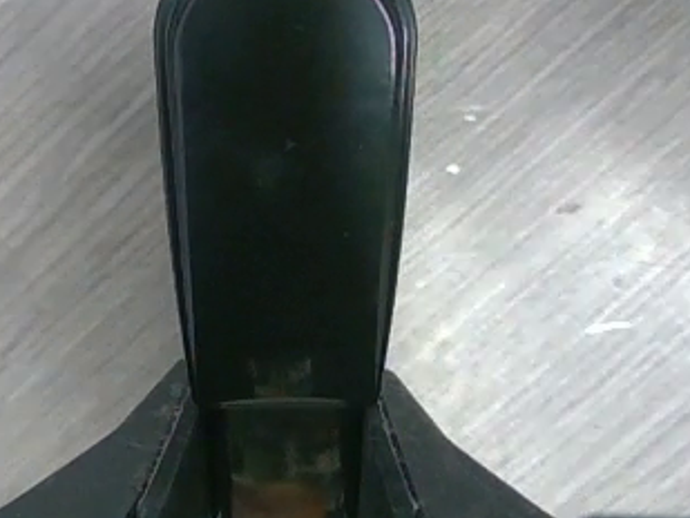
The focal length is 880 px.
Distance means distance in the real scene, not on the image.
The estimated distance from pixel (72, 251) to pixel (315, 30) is 0.120 meters.
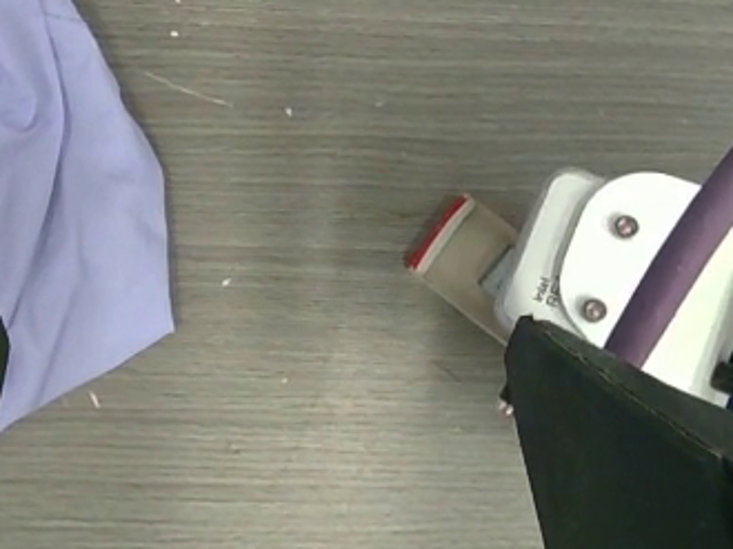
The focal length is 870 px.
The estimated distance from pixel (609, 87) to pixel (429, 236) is 0.099 meters.
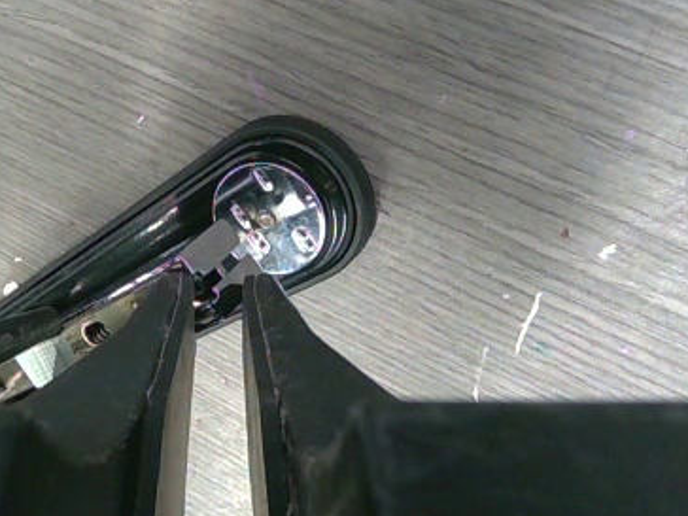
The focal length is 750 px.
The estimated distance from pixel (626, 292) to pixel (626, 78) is 0.047 meters.
